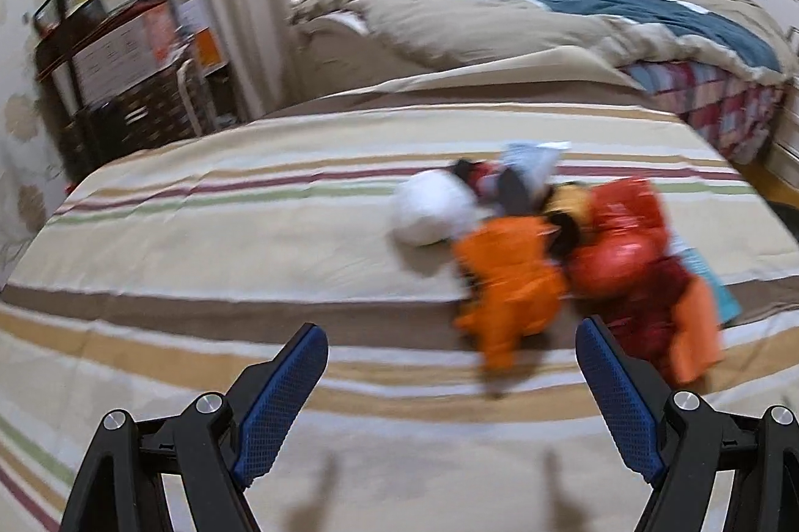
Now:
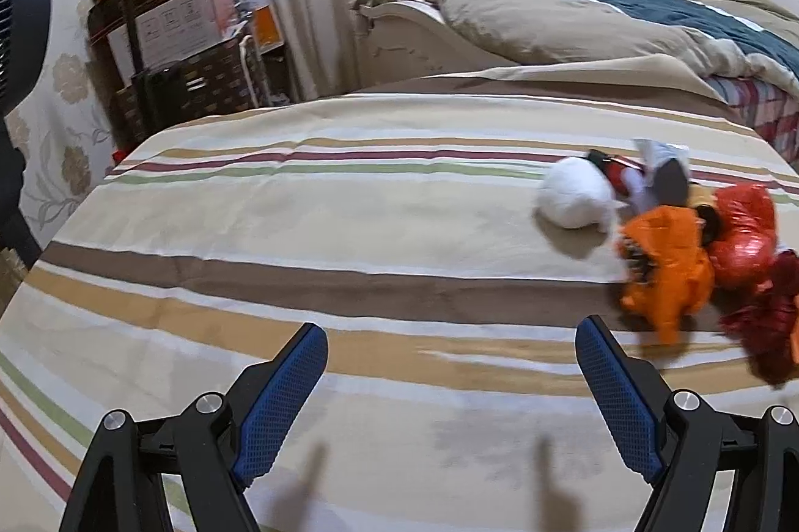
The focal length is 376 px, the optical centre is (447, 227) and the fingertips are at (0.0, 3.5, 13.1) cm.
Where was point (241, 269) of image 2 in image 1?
[142, 301]
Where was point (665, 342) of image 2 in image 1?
[501, 364]
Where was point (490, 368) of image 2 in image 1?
[323, 389]
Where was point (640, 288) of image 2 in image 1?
[476, 307]
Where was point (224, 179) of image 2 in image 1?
[139, 217]
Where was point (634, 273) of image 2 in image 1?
[474, 291]
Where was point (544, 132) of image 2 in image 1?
[423, 144]
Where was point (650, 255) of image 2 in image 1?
[478, 274]
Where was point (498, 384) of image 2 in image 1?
[327, 404]
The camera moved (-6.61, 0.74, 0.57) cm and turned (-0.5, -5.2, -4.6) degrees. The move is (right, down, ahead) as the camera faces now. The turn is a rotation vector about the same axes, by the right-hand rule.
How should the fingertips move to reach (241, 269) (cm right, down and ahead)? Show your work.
In image 1: (142, 301)
Lens distortion: too large to triangulate
Estimated depth: about 19.9 cm
Right of the camera: about -12.3 cm
Down from the camera: about 2.5 cm
From the fingertips = (right, down, depth) - fingertips = (-12.3, 2.5, 19.9) - (0.0, 3.5, 13.1) = (-12.3, -1.0, 6.8) cm
If I closed now, would that point be between the fingertips? no
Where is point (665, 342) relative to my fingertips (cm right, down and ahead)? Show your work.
In image 1: (501, 364)
Lens distortion: too large to triangulate
Estimated depth: about 13.7 cm
Right of the camera: about 9.4 cm
Down from the camera: about 5.0 cm
From the fingertips = (right, down, depth) - fingertips = (9.4, 5.0, 13.7) - (0.0, 3.5, 13.1) = (9.4, 1.5, 0.6) cm
If I closed now, would that point be between the fingertips? no
